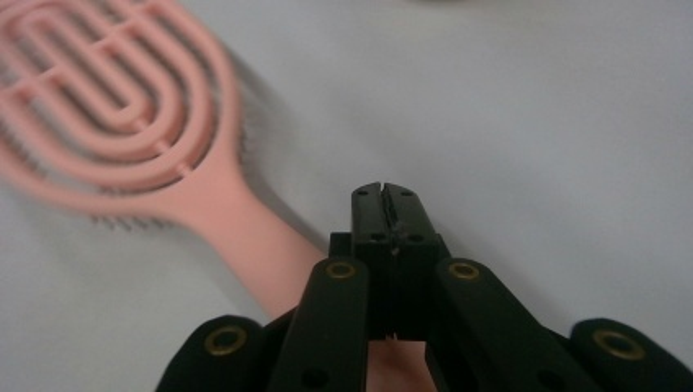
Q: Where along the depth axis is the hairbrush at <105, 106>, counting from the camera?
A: Looks like 105mm.
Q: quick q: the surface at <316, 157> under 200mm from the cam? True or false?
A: True
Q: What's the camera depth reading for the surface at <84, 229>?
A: 127mm or so.
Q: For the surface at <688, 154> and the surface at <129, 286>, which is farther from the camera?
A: My answer is the surface at <688, 154>.
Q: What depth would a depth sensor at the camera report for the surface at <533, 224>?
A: About 130mm from the camera.
